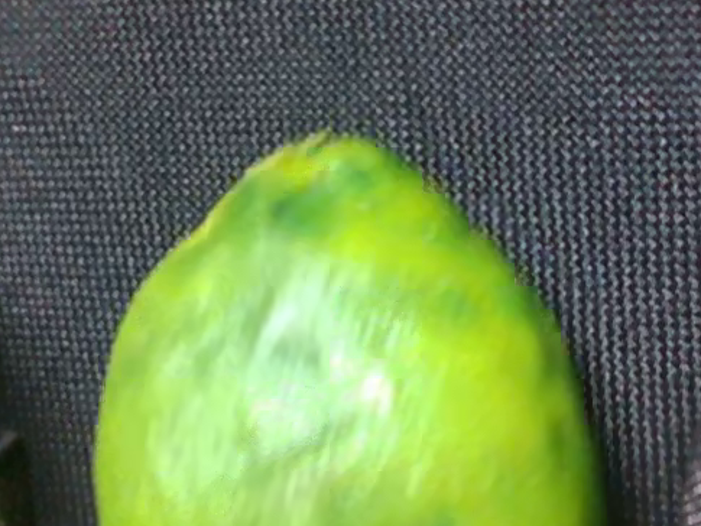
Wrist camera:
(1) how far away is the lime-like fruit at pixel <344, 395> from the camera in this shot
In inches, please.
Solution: 3.5in.
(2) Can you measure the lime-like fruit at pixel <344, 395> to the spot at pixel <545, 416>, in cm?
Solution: 2.2cm.
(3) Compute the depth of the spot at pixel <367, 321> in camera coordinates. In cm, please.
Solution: 9.1cm.
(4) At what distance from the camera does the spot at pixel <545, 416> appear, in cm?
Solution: 9.5cm.
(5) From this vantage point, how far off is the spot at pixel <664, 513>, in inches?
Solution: 5.5in.
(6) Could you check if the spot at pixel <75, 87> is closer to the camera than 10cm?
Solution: No.
